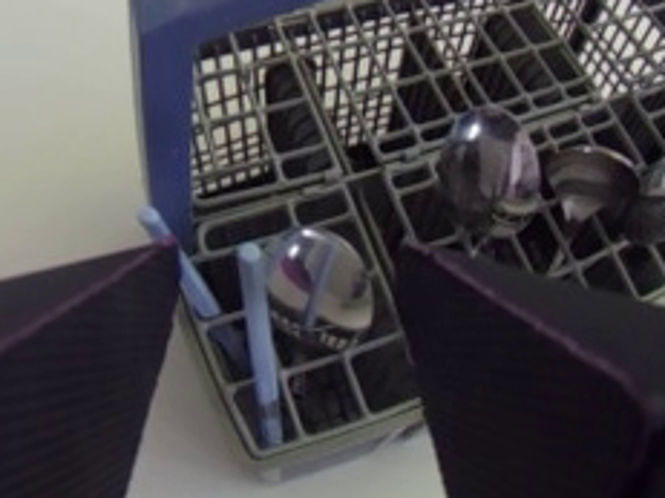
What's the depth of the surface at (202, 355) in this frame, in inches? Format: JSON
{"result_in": 6.7}
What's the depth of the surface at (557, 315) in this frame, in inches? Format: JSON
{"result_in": 2.8}
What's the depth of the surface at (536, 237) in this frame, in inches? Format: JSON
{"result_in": 7.6}
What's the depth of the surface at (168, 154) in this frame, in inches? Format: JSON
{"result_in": 5.5}
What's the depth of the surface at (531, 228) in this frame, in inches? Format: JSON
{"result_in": 7.6}
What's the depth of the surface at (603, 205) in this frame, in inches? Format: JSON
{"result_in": 7.3}
